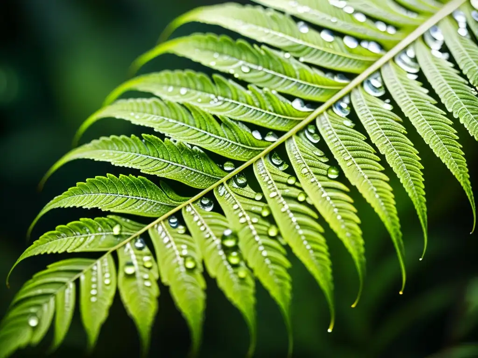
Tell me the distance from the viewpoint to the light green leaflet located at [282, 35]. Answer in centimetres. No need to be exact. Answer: 10 centimetres.
